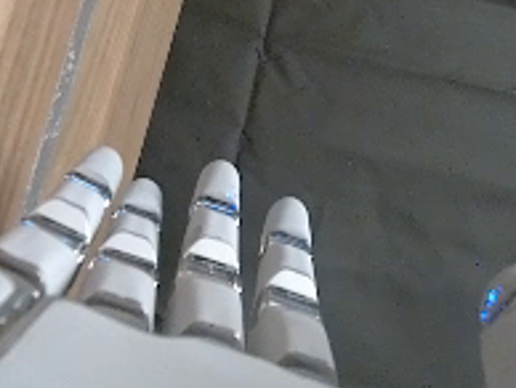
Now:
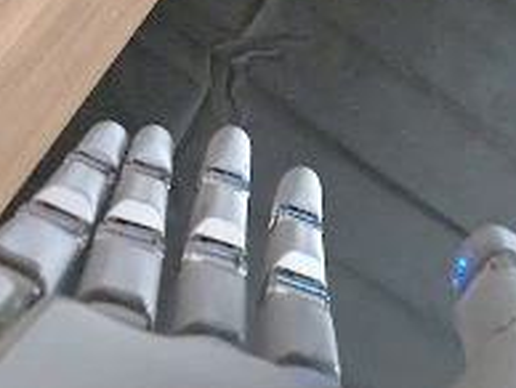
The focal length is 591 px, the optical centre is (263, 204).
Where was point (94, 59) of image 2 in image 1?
out of view
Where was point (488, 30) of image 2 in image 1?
out of view
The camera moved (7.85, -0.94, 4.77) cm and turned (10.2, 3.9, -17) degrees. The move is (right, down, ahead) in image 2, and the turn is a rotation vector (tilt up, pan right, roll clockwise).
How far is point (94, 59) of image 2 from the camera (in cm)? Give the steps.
Same point in image 1: out of view, so can't triangulate
Depth: about 45.2 cm
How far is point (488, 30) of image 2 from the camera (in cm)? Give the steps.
Same point in image 1: out of view, so can't triangulate
Depth: about 62.0 cm
